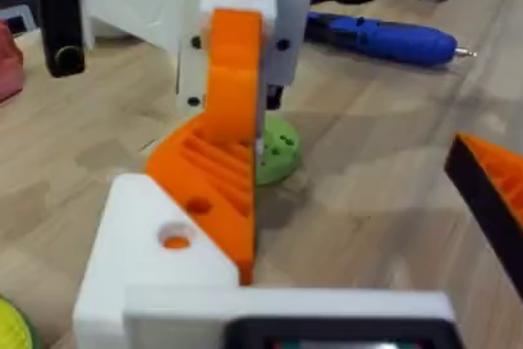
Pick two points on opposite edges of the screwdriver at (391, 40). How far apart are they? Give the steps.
True span ≈ 4.3 cm
Opposite edges: (388, 59), (394, 24)
Span in the image = √((394 − 388)² + (59 − 24)²) = 36 px
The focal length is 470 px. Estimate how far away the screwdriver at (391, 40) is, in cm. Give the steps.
Depth = focal length × true span / span in the image = 470 × 4.3 / 36 = 56.1 cm
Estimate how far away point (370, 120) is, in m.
0.486
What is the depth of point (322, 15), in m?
0.615
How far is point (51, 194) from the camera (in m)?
0.405
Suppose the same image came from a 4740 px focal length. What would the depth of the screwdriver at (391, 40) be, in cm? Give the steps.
Depth = focal length × true span / span in the image = 4740 × 4.3 / 36 = 566.2 cm
